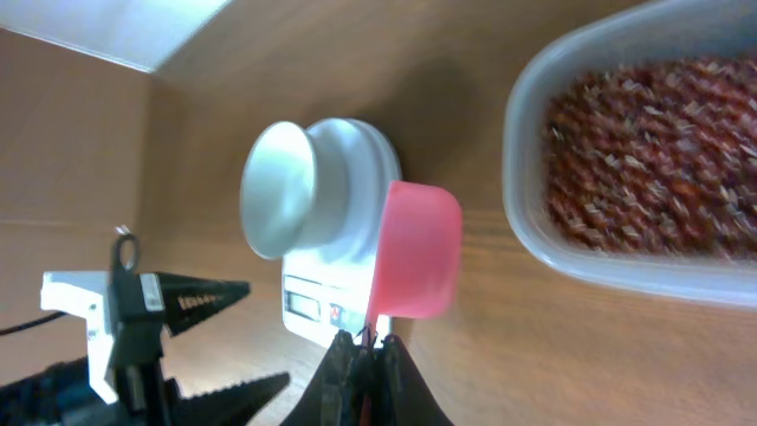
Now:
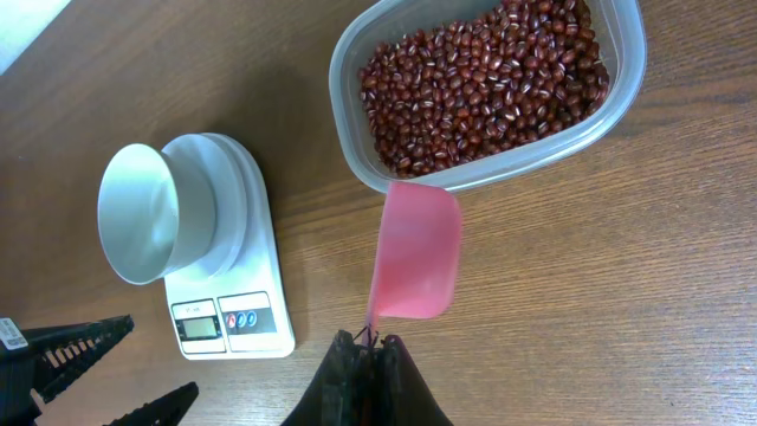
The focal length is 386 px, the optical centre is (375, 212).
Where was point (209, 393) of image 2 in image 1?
[302, 369]
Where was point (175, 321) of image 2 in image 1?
[284, 290]
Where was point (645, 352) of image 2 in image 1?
out of view
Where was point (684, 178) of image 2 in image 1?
out of view
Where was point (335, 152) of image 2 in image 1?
[486, 175]
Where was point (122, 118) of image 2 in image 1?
[285, 84]
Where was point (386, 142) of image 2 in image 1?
[558, 194]
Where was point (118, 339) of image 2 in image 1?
[235, 299]
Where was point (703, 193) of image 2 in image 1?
out of view
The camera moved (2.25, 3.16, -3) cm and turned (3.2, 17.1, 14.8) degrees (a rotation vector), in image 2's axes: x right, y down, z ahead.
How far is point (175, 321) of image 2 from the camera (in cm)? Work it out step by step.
Match in image 1: (284, 290)
Lens distortion: small
Without the rotation = (284, 290) rotated by (-3.2, -17.1, -14.8) degrees = (178, 363)
Parallax in y = 363 - 321 = 42 px
Pixels from centre = 363 - 212 = 151 px
Depth = (focal length · move down - pixels from centre · move ahead) / parallax = (386 · 3.16 - 151 · (-3)) / 42 = (1219.76 - (-453)) / 42 = 1672.76 / 42 = 39.8 cm
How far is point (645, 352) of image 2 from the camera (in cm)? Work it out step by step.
Match in image 1: out of view, so can't triangulate
Estimated depth ≈ 22.7 cm
